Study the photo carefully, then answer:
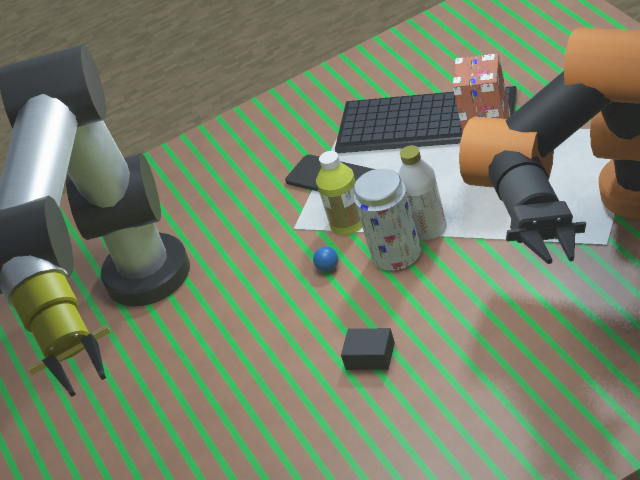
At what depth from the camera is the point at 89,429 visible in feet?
7.217

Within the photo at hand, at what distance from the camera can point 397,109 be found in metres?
2.565

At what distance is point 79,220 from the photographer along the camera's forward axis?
89.32 inches

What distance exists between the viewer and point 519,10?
8.958 feet

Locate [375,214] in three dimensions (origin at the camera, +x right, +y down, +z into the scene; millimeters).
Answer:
(82, -38, 2214)

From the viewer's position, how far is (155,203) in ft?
7.596

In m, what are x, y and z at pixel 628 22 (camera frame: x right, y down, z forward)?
(0.543, -0.383, 2.624)

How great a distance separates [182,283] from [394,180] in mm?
402

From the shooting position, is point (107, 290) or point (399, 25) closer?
point (107, 290)

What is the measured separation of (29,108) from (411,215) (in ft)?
1.966

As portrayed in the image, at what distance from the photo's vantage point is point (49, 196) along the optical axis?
1946mm

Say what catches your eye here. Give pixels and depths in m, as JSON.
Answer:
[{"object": "bottle", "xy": [422, 194], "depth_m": 2.265}, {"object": "jar", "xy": [387, 219], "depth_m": 2.220}]

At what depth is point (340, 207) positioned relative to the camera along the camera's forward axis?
2.343 m

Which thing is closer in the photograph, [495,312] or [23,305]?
[23,305]

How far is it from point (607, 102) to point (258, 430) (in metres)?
0.671

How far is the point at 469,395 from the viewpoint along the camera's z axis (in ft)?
6.803

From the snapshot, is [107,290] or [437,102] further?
[437,102]

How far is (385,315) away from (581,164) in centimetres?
41.9
